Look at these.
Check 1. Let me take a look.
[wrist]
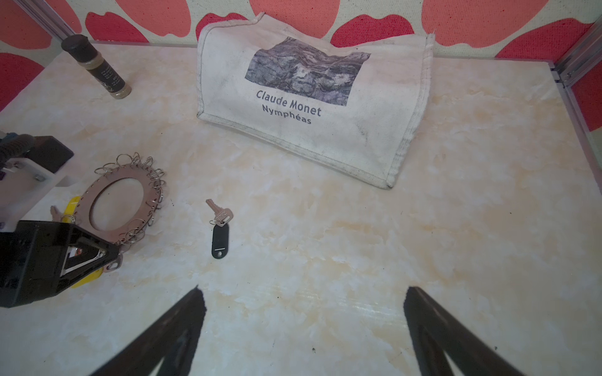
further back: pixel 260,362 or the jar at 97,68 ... The jar at 97,68.
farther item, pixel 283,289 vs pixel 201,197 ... Pixel 201,197.
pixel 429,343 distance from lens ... 8.1 centimetres.
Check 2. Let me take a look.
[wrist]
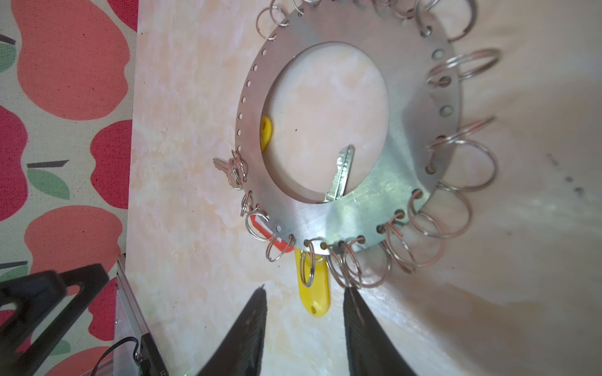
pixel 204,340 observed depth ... 22.8 centimetres.
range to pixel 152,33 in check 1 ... 55.0 centimetres.
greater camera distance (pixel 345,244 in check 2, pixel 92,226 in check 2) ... Pixel 92,226 in check 2.
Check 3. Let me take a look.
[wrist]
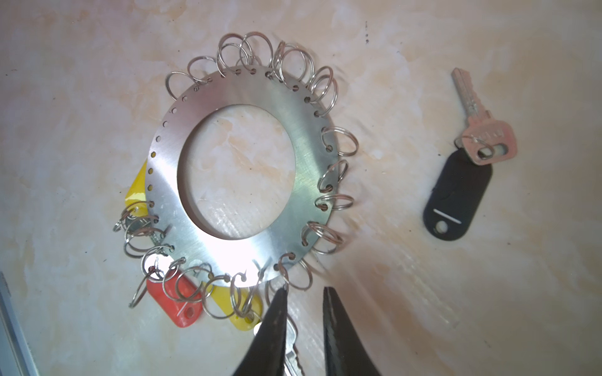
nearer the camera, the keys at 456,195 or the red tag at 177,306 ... The keys.
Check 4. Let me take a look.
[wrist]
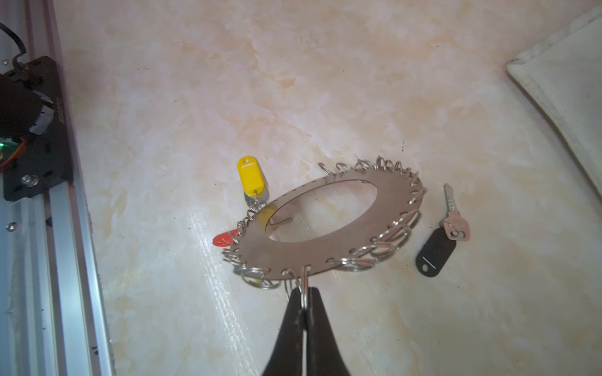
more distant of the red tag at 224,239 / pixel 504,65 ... Pixel 504,65.
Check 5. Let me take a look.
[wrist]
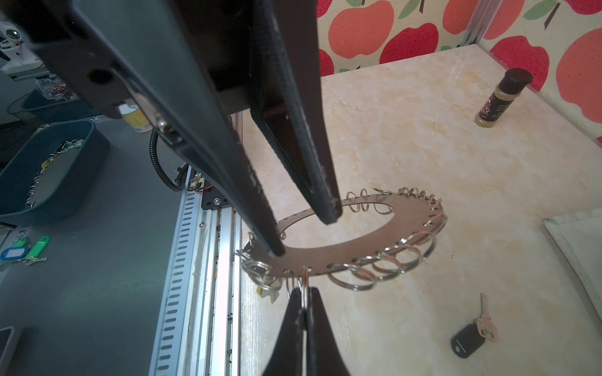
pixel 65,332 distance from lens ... 34.2 centimetres.
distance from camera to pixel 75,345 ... 33.2 centimetres.
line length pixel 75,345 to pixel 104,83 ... 47.5 centimetres.
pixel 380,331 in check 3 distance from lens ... 11.6 centimetres.
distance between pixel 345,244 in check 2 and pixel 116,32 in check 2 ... 53.6 centimetres.
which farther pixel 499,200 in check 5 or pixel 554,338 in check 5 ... Pixel 499,200 in check 5.
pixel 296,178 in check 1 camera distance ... 32.9 centimetres.
